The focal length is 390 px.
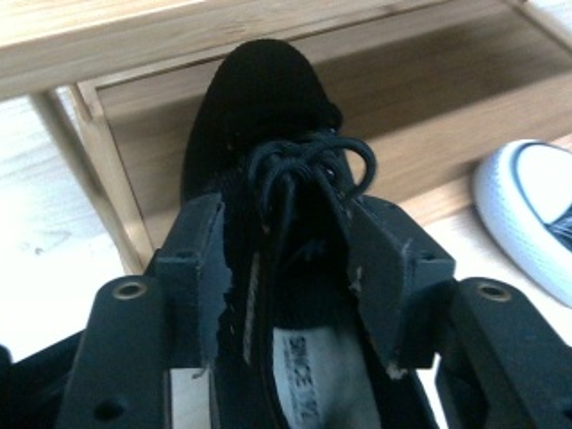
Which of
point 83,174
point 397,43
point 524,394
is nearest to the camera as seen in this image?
point 524,394

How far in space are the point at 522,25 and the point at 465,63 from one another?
3.89 inches

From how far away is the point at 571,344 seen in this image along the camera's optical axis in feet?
0.818

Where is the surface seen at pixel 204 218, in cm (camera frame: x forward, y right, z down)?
(9.0, -1.9, 0.1)

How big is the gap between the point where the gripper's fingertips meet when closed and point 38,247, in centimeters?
19.6

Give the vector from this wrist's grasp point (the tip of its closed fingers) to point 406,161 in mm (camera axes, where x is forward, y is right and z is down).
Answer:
(188, 91, -47)

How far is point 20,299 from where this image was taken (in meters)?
0.215

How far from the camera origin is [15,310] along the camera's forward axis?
211mm

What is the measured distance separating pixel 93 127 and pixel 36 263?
108 mm

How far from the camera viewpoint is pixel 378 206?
0.322 feet

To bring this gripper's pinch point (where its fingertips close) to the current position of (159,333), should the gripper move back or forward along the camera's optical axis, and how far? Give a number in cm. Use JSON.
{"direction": "back", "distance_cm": 5.4}

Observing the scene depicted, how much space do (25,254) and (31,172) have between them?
2.55 inches

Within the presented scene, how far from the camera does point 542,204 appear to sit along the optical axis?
0.248 meters

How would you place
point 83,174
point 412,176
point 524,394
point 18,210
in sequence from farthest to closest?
point 412,176 → point 18,210 → point 83,174 → point 524,394

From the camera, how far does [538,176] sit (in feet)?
0.838

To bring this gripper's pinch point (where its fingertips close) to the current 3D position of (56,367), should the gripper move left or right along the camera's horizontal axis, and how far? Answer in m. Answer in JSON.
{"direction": "left", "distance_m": 0.038}

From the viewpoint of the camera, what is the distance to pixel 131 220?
0.239 m

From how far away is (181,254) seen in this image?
0.076 meters

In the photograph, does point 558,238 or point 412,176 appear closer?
point 558,238

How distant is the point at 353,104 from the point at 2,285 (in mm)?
283

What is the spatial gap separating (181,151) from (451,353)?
24.1 centimetres

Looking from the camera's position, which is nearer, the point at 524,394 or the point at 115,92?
the point at 524,394

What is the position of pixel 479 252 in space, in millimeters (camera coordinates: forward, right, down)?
(273, 130, 26)

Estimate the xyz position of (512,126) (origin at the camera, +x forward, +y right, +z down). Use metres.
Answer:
(0.335, 0.185, -0.073)

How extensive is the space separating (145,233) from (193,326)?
0.176 metres

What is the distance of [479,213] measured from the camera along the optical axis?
274mm

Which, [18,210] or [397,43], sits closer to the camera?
[18,210]
